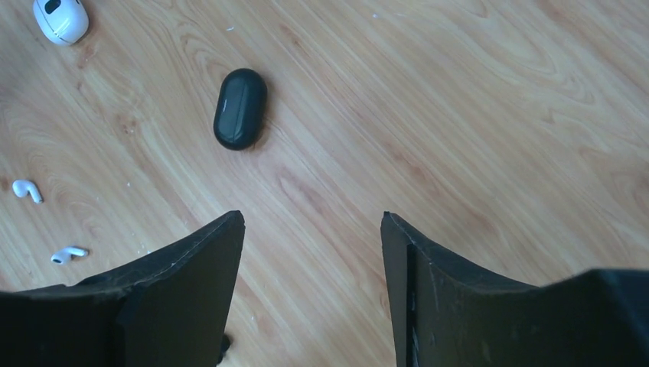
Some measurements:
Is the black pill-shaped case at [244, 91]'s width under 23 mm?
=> Nope.
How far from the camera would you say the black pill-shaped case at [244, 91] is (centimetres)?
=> About 25.9 cm.
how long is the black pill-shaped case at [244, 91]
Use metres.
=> Looks like 0.065 m.
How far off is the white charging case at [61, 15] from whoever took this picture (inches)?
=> The camera is 12.0 in from the white charging case at [61, 15].
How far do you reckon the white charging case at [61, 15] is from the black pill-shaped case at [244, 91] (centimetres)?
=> Straight line: 20.7 cm.
